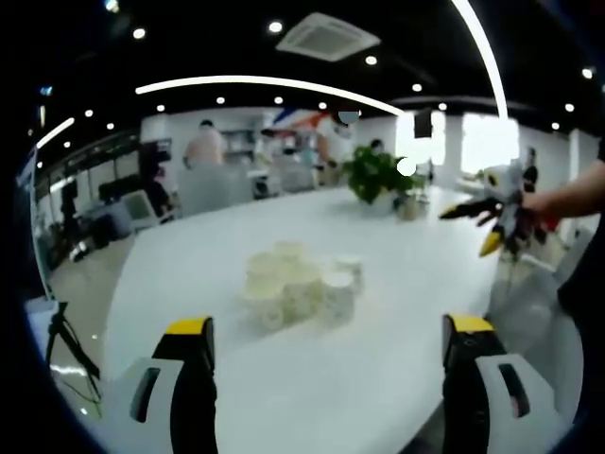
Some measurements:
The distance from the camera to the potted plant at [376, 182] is 31.3 inches.
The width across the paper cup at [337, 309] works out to 2.0 inches.
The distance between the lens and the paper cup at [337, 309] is 12.0 inches.
